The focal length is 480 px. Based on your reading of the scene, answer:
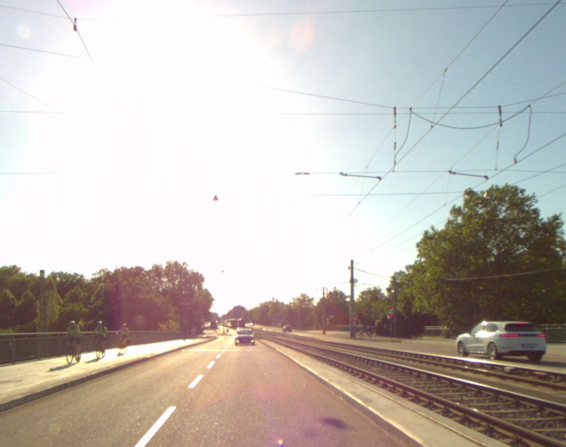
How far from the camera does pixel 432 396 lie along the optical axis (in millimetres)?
9687

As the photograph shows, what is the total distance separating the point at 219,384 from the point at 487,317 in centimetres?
3320

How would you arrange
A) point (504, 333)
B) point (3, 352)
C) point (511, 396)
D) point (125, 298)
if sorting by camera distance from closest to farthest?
point (511, 396) < point (3, 352) < point (504, 333) < point (125, 298)

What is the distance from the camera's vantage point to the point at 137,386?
40.7 feet

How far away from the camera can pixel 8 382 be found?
12198 millimetres

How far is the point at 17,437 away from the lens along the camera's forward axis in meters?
6.55

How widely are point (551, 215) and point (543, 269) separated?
32.6 feet

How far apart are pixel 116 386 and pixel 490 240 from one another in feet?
149

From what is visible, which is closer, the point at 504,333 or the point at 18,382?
the point at 18,382

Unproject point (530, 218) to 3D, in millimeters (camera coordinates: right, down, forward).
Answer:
(21093, -27, 44074)

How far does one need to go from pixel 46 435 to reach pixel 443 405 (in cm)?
699

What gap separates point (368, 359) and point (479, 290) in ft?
85.5

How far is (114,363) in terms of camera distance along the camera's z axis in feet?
60.8

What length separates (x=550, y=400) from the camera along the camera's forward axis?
8311 mm

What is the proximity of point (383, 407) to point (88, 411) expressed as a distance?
575 centimetres

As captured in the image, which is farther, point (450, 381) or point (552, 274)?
point (552, 274)

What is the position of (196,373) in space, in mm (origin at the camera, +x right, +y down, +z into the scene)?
(-3040, 5196, 15786)

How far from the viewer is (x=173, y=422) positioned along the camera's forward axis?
751 centimetres

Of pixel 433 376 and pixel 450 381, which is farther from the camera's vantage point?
pixel 433 376

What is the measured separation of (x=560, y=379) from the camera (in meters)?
11.8

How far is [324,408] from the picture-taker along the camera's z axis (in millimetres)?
8564

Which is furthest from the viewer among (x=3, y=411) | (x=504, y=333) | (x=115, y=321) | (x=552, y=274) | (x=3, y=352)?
(x=115, y=321)

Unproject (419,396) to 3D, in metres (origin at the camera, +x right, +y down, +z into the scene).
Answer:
(2.88, 3.66, 9.80)
